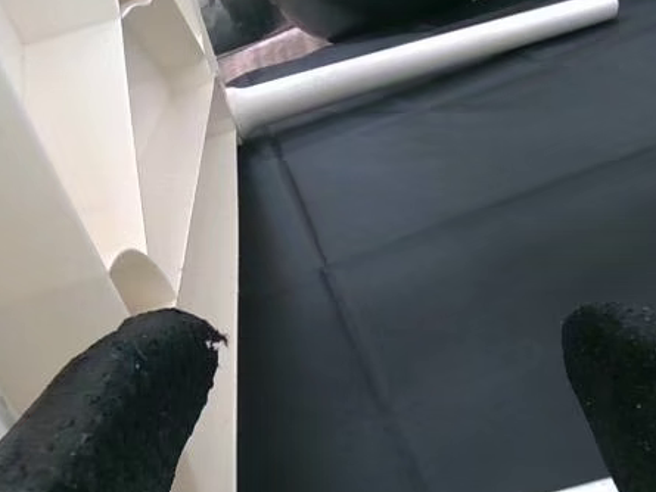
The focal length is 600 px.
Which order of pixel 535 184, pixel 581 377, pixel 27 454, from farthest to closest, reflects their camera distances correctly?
pixel 535 184 > pixel 581 377 > pixel 27 454

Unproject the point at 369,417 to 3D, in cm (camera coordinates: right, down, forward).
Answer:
(1.8, 7.4, 25.7)

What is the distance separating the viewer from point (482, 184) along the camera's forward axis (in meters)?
0.416

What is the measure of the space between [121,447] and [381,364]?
0.226 meters

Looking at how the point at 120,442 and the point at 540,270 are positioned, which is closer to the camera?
the point at 120,442

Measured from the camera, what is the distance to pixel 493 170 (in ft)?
1.412

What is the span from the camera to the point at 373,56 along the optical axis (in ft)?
2.088

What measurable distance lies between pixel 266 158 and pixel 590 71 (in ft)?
0.977

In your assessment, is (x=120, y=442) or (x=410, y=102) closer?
(x=120, y=442)

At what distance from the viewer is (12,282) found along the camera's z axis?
9.9 cm

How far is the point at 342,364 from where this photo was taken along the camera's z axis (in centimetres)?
29.6

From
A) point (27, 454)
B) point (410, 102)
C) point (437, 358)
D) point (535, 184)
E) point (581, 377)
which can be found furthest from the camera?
point (410, 102)

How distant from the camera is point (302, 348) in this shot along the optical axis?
316 mm

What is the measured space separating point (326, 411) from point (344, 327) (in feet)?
0.208

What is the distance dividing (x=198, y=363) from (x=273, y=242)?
0.326 meters

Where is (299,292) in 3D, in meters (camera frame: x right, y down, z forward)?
(-0.017, 0.028, 0.363)

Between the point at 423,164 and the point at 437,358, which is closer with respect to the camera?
the point at 437,358

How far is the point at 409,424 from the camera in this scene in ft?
0.807

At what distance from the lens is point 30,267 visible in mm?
101

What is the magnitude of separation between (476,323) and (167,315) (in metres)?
0.224

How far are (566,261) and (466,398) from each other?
11.1 cm

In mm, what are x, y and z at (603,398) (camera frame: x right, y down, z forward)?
(41, 23, 88)

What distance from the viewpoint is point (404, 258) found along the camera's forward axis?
36.5 cm
